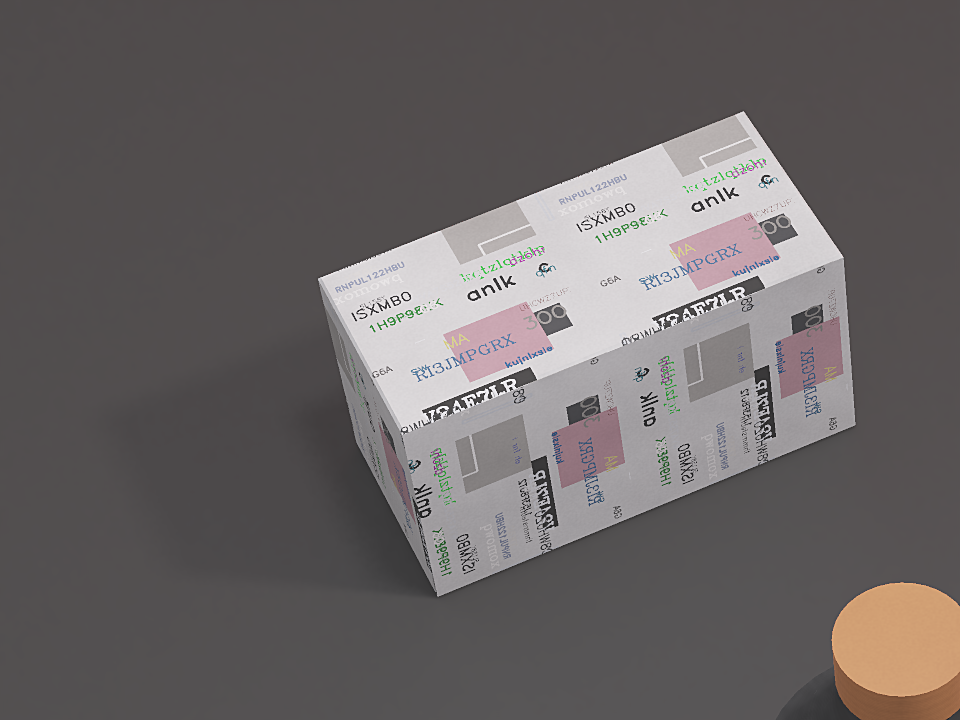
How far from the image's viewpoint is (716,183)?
0.996 metres

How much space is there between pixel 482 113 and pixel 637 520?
0.170 meters

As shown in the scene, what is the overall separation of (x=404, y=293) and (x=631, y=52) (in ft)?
0.604

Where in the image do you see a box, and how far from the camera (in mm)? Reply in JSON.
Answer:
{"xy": [593, 350], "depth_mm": 963}

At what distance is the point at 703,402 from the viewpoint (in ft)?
3.260

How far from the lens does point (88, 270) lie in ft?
3.624

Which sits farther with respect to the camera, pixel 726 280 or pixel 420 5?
pixel 420 5

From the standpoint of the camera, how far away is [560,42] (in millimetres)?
1143

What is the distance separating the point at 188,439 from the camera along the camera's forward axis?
41.58 inches

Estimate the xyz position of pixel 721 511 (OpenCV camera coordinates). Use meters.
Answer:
(0.067, 0.042, 1.015)

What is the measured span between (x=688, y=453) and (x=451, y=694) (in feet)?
0.310

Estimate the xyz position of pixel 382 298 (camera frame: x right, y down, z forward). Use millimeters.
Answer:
(-26, -17, 984)

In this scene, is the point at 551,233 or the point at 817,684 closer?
the point at 817,684

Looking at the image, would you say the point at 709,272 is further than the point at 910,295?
No

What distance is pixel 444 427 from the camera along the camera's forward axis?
95.8 cm

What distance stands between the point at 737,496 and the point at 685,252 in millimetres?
78

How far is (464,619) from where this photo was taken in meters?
1.002

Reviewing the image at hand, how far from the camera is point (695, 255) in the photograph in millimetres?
980
